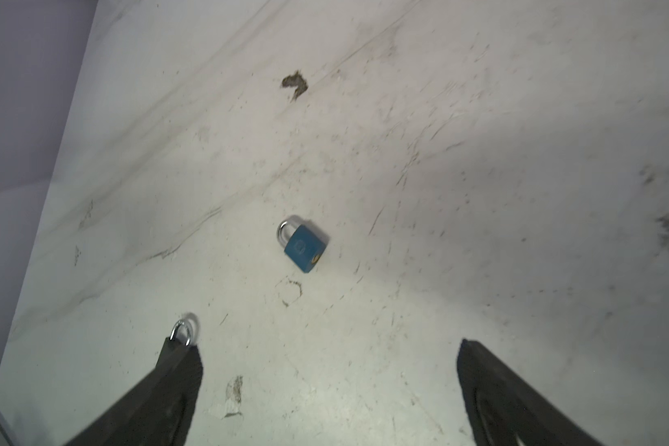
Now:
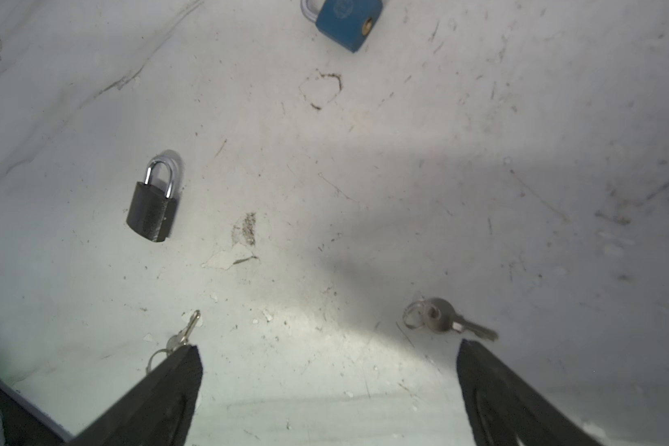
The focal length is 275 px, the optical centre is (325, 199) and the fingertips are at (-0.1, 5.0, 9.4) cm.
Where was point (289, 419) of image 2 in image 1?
out of view
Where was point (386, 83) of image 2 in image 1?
[329, 297]
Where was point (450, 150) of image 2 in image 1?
[367, 357]
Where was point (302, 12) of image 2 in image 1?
[277, 238]
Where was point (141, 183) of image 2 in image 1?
[168, 338]
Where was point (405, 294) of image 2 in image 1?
out of view
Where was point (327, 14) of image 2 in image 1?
[290, 249]
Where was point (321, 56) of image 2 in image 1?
[289, 267]
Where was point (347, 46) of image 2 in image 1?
[302, 270]
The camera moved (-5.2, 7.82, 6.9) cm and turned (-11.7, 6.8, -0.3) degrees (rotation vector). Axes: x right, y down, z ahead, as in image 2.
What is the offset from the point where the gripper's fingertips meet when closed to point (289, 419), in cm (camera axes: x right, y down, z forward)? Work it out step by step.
Match in image 1: out of view, so can't triangulate
Depth by eye ≈ 15.1 cm
Right of the camera ≈ -2.0 cm
Down from the camera ≈ 11.4 cm
From the fingertips = (right, down, depth) - fingertips = (-2.0, 11.4, 15.1) - (-0.1, 5.0, 9.4) = (-1.9, 6.4, 5.7) cm
Between the fingers? no
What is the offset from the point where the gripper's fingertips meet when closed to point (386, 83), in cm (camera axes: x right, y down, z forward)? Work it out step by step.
Match in image 1: (329, 297)
Lens distortion: small, but non-square pixels can throw off triangulation
Depth by eye ≈ 13.5 cm
Right of the camera ≈ 3.0 cm
Down from the camera ≈ -5.4 cm
From the fingertips = (right, down, depth) - fingertips = (3.0, -5.4, 13.5) - (-0.1, 5.0, 9.4) = (3.1, -10.4, 4.1) cm
Between the fingers? no
